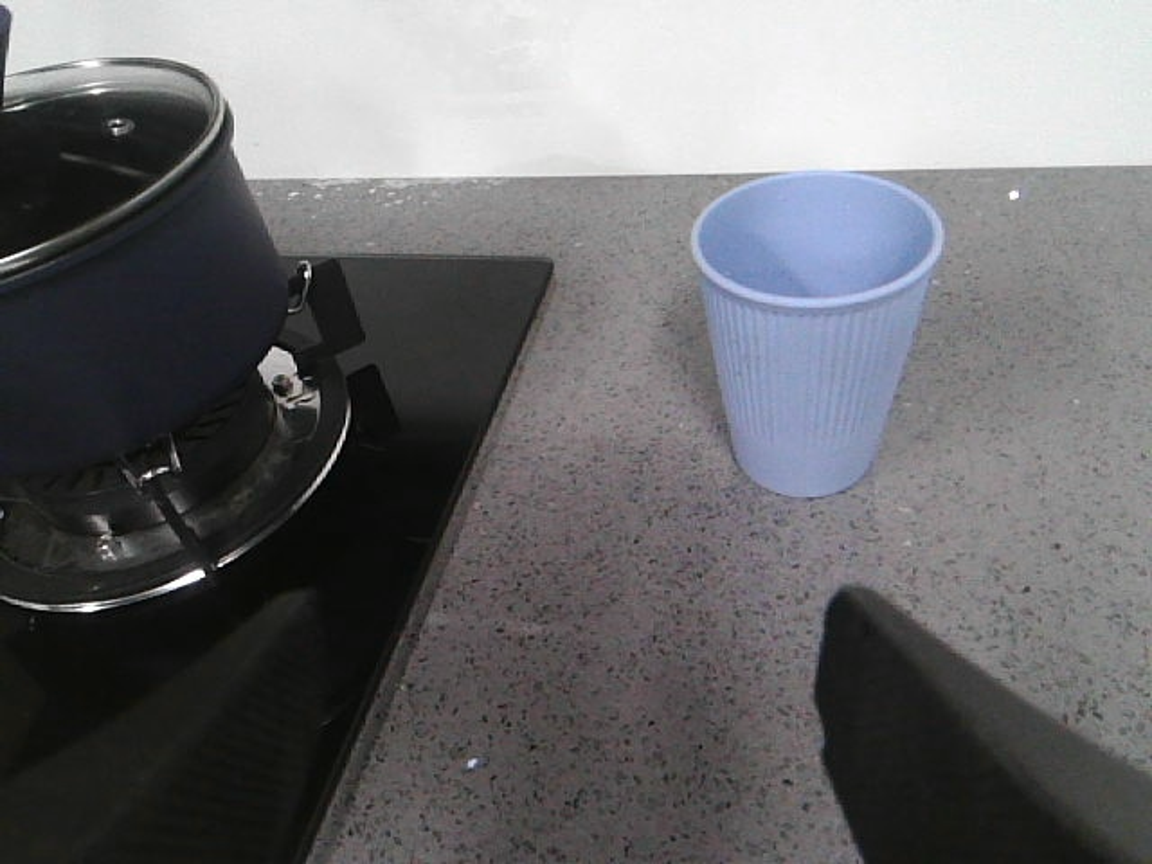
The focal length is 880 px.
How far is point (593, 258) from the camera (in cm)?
50.2
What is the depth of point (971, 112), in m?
0.492
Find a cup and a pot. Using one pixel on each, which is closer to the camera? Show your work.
Cup: at (814, 260), depth ≈ 34.1 cm
Pot: at (146, 288), depth ≈ 29.8 cm
Comparison: 29.8 < 34.1
Closer to the camera: pot
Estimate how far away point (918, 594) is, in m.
0.317
